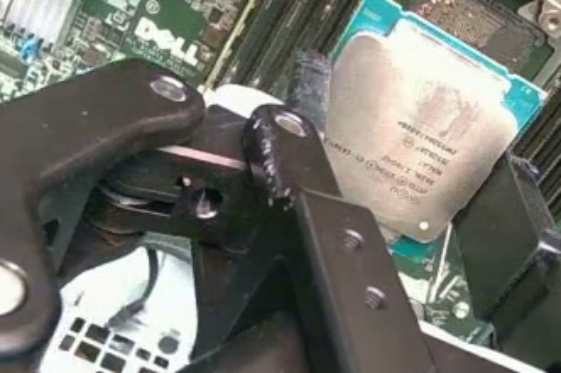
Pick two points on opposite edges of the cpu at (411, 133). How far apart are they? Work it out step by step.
Physical span: about 4.0 cm
Edge pixels: (330, 83), (484, 178)
Span in pixels = sqrt((484 - 330)^2 + (178 - 83)^2) = 181 px
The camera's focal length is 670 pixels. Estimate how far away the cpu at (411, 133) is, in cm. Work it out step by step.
Depth = focal length * physical span / span in pixels = 670 * 4.0 / 181 = 14.8 cm
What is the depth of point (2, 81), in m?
0.275
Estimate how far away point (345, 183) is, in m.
0.149
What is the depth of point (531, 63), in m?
0.269
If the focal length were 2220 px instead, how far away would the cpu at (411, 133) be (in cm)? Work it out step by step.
Depth = focal length * physical span / span in pixels = 2220 * 4.0 / 181 = 49.1 cm
